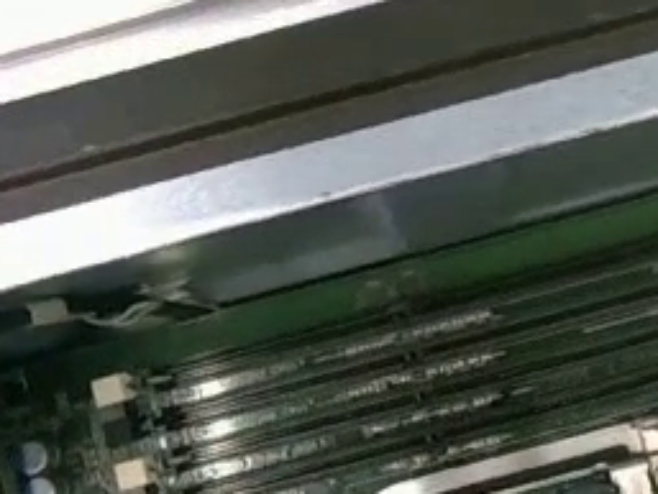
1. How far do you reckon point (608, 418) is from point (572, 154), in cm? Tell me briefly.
The distance of point (608, 418) from point (572, 154) is about 14.8cm.
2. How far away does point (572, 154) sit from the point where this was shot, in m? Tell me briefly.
The range from the camera to point (572, 154) is 0.109m.
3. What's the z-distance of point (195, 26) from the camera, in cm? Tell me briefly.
From the viewpoint of this photo, point (195, 26) is 29.6cm away.
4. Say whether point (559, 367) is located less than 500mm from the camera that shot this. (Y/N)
Y
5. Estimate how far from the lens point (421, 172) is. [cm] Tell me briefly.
The distance from the camera to point (421, 172) is 10.4cm.
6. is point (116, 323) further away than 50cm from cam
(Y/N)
N
